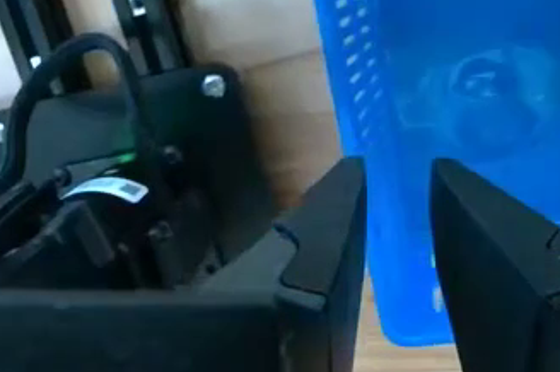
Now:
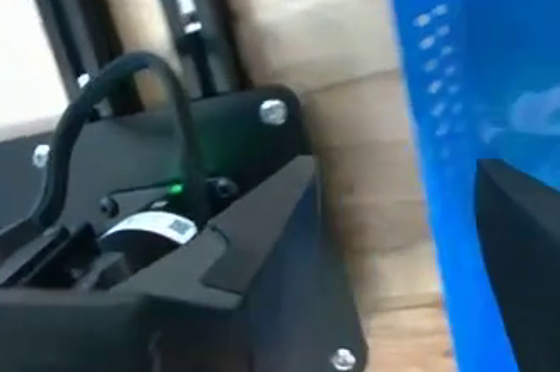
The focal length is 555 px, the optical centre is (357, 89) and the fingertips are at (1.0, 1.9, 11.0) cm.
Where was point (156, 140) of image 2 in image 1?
[106, 115]
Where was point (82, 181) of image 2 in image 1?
[37, 154]
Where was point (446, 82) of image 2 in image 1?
[362, 57]
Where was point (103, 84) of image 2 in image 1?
[55, 64]
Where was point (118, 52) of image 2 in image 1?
[69, 34]
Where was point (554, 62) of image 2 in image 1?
[453, 40]
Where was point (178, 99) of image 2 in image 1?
[129, 76]
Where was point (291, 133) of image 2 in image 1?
[229, 105]
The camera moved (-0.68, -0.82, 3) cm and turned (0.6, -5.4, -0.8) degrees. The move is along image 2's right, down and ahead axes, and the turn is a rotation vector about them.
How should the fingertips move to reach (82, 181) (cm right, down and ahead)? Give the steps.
In image 1: (37, 154)
Lens distortion: small
With the camera's turn undone = (37, 154) rotated by (-0.6, 5.4, 0.8) degrees = (102, 153)
Disparity in y = 153 - 181 = -28 px
Pixels from centre = 153 - 89 = 64 px
Depth = (focal length · move down - pixels from centre · move ahead) / disparity = (555 · (-0.82) - 64 · 3) / (-28) = (-455.1 - 192) / (-28) = -647.1 / (-28) = 23.1 cm
Right of the camera = (x - centre x) · depth / focal length = (82 - 357) · 23.1 / 555 = -11.4 cm
Down from the camera = (y - centre y) · depth / focal length = (181 - 89) · 23.1 / 555 = 3.8 cm
From the fingertips = (right, down, depth) - fingertips = (-11.4, 3.8, 23.1) - (1.0, 1.9, 11.0) = (-12.4, 1.9, 12.1) cm
Between the fingers? no
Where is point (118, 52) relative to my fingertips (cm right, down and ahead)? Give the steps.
In image 1: (69, 34)
Lens distortion: small, but the point shifts too little to triangulate reliably
Depth by eye ≈ 23.1 cm
Right of the camera = (x - centre x) · depth / focal length = (118 - 357) · 23.1 / 555 = -9.9 cm
Down from the camera = (y - centre y) · depth / focal length = (52 - 89) · 23.1 / 555 = -1.5 cm
From the fingertips = (right, down, depth) - fingertips = (-9.9, -1.5, 23.1) - (1.0, 1.9, 11.0) = (-10.9, -3.4, 12.1) cm
Between the fingers? no
